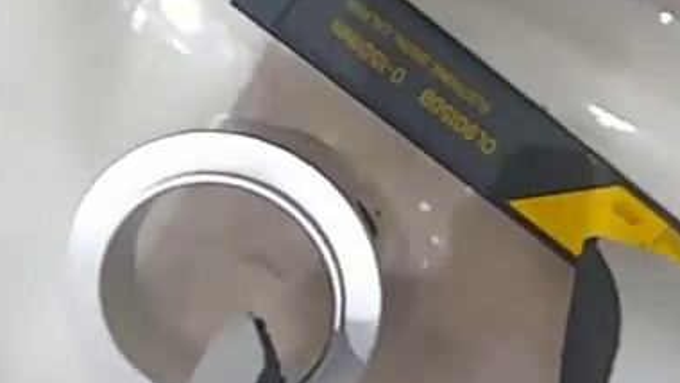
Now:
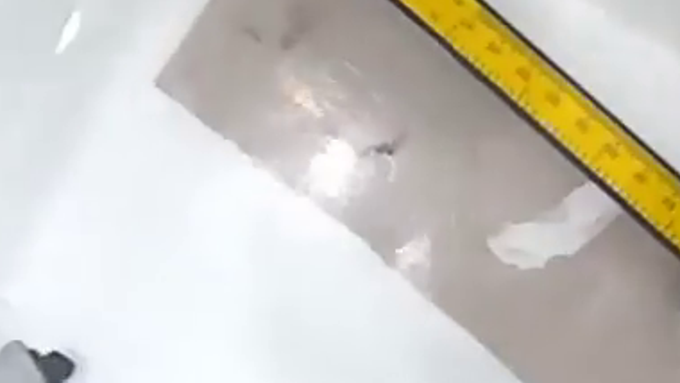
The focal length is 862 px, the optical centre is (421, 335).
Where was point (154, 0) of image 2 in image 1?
[82, 212]
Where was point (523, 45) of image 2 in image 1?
out of view
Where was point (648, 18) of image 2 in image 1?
out of view
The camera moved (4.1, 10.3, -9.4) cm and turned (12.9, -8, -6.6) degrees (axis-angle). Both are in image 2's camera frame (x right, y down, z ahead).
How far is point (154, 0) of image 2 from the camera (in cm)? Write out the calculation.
Match in image 1: (82, 212)
Lens distortion: small
Without the rotation = (82, 212) rotated by (-12.9, 8, 6.6) degrees = (222, 379)
Disparity in y = 379 - 0 = 379 px
Pixels from centre = 379 - 335 = 44 px
Depth = (focal length · move down - pixels from centre · move ahead) / disparity = (862 · 10.3 - 44 · (-9.4)) / 379 = (8878.6 - (-413.6)) / 379 = 9292.2 / 379 = 24.5 cm
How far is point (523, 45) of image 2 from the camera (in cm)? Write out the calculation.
Match in image 1: out of view, so can't triangulate
Depth by eye ≈ 22.0 cm
